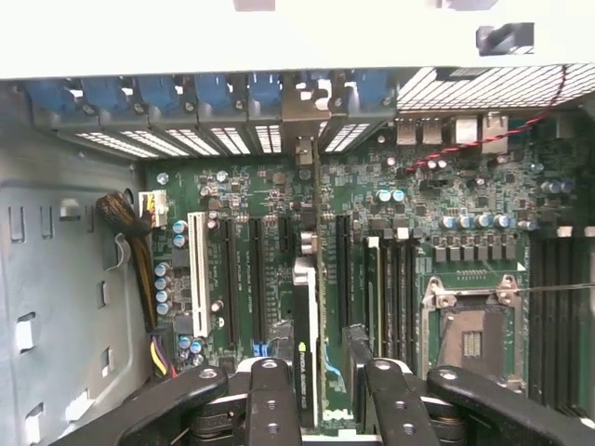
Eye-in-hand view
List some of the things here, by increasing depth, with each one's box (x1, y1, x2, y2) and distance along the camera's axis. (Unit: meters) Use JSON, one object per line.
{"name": "blue plastic clip", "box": [137, 76, 179, 111], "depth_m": 0.136}
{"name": "black cable bundle", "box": [96, 192, 157, 332], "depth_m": 0.189}
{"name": "white expansion slot", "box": [188, 212, 211, 337], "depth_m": 0.247}
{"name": "blue capacitor", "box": [172, 220, 187, 234], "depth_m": 0.252}
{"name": "black memory slot", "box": [278, 216, 294, 253], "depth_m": 0.252}
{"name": "blue capacitor", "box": [392, 190, 404, 203], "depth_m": 0.254}
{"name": "black memory slot", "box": [220, 218, 239, 345], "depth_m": 0.255}
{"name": "blue capacitor", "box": [178, 336, 192, 349], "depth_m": 0.256}
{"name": "black memory slot", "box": [249, 217, 268, 343], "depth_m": 0.256}
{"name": "blue capacitor", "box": [440, 216, 456, 230], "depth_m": 0.256}
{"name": "blue capacitor", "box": [190, 340, 203, 354], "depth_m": 0.257}
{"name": "black memory slot", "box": [336, 216, 351, 342], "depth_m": 0.257}
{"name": "blue capacitor", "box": [474, 215, 492, 229], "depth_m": 0.258}
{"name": "blue capacitor", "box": [456, 216, 473, 230], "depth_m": 0.258}
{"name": "blue capacitor", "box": [494, 215, 511, 229], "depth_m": 0.258}
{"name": "black memory slot", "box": [404, 241, 418, 374], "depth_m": 0.264}
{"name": "green computer motherboard", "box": [147, 125, 593, 434], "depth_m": 0.265}
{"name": "black memory slot", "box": [542, 239, 558, 408], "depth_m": 0.267}
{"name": "black memory slot", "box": [528, 237, 544, 403], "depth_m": 0.267}
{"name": "black memory slot", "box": [556, 238, 572, 407], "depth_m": 0.269}

